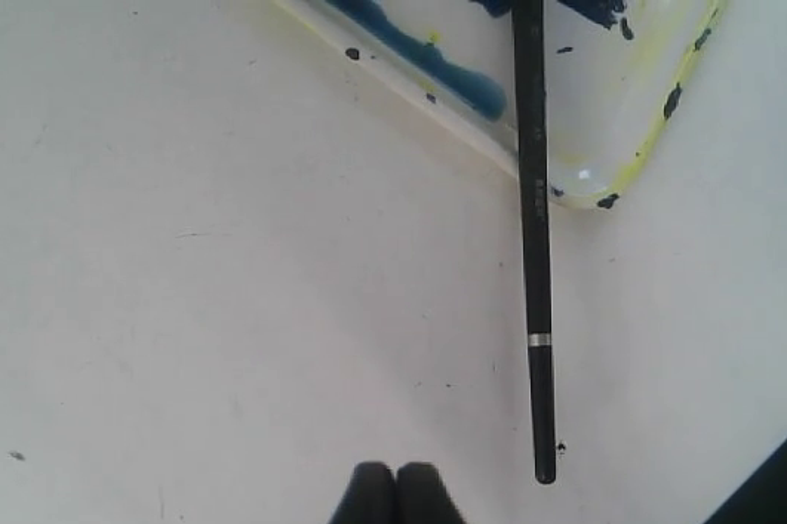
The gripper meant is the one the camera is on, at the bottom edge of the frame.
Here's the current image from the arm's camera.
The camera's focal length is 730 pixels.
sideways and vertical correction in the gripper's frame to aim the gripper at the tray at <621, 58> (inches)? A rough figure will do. 4 in to the right, then 3 in up
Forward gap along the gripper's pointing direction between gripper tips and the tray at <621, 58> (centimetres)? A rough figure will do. ~23 cm
